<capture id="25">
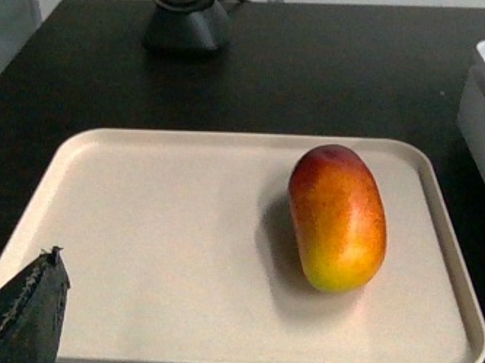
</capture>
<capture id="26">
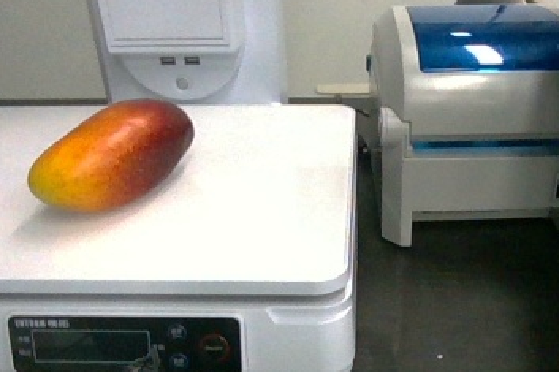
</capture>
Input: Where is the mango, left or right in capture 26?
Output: Left
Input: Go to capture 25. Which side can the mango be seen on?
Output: Right
